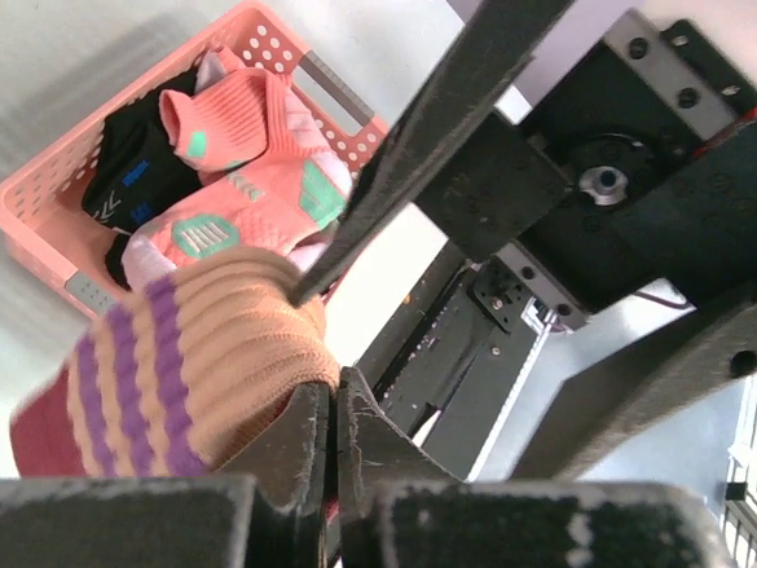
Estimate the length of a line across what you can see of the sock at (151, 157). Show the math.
Actual size ≈ 8.3 cm
Opposite edges: (119, 108), (179, 199)
Size in pixels = √((179 − 119)² + (199 − 108)²) = 109 px
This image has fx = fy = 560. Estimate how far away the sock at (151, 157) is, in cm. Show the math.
Distance from the camera = focal length × actual size ÷ size in pixels = 560 × 8.3 ÷ 109 = 42.6 cm
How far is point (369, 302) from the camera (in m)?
0.548
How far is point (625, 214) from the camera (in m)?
0.177
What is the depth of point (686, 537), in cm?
3.2
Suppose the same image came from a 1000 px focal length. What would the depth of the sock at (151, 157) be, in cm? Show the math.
Distance from the camera = focal length × actual size ÷ size in pixels = 1000 × 8.3 ÷ 109 = 76.1 cm
